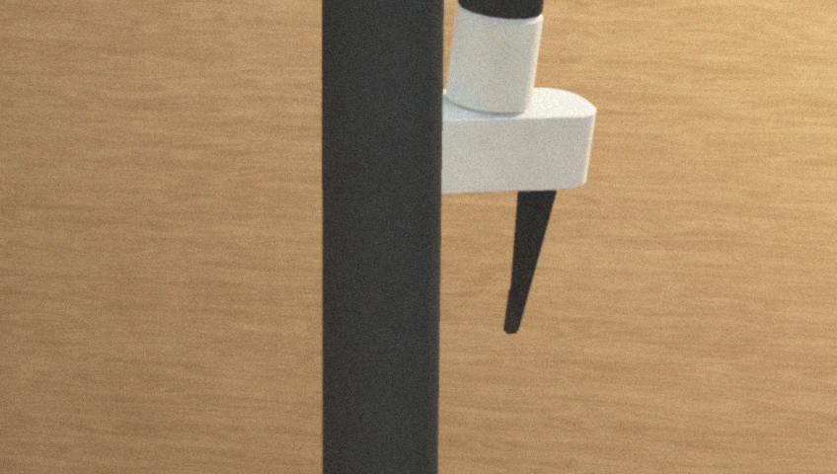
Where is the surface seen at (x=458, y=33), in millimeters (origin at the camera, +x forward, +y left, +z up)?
(1175, -22, 114)

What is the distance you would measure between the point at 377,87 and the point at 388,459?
152 mm

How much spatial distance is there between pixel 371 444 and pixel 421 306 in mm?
60

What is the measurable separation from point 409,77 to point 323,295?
0.100 meters

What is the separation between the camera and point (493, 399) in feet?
14.030

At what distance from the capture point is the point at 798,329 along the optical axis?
4.105 meters

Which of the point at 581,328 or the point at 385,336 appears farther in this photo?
the point at 581,328

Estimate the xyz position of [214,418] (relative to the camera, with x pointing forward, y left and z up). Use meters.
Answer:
(4.434, 0.431, -0.383)

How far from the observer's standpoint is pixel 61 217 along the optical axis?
14.660 feet

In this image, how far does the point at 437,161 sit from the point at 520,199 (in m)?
0.416

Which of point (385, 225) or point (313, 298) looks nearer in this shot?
point (385, 225)

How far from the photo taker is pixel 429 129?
0.821 meters

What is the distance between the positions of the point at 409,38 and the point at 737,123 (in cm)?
334.6

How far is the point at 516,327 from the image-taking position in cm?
126.3

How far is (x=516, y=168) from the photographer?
1193mm

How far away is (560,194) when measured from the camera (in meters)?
4.193

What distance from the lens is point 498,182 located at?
1192 mm

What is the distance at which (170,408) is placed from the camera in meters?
4.456

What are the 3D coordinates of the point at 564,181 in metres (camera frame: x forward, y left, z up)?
(1.209, -0.084, 0.032)

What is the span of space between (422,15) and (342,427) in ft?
0.558
